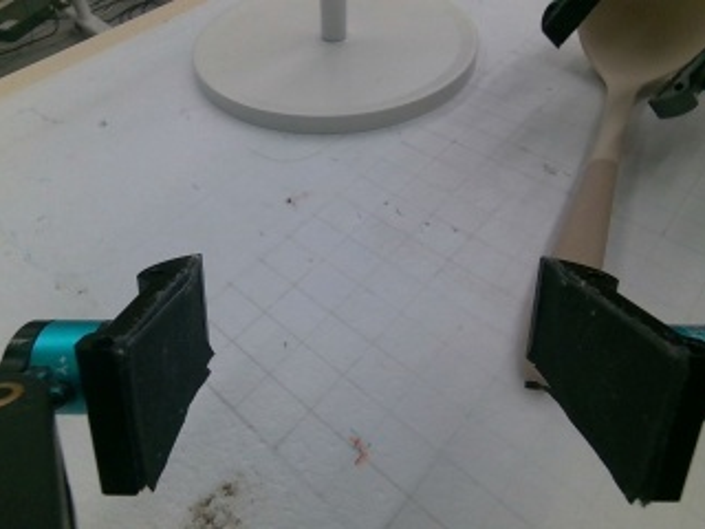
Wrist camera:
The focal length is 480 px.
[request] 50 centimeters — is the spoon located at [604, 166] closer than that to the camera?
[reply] yes
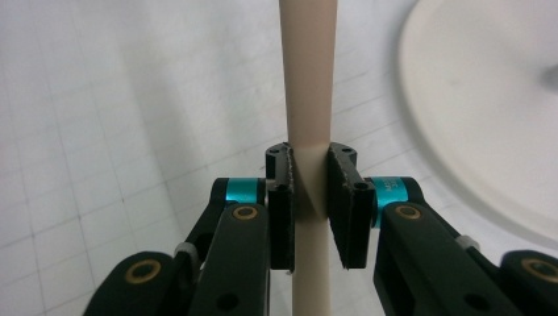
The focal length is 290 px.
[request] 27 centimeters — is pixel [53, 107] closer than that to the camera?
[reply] yes
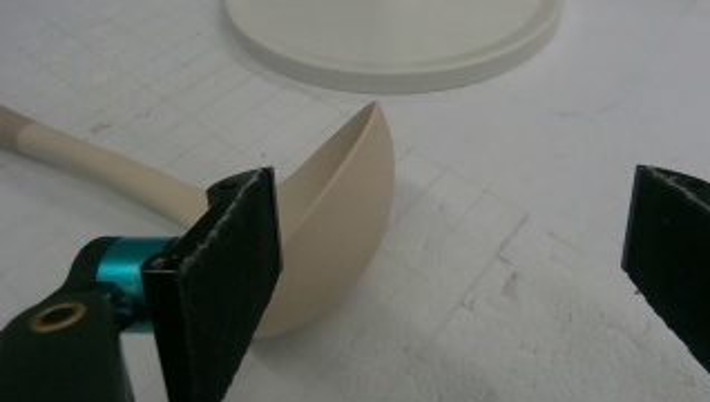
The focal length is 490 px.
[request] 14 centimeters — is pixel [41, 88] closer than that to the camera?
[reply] no
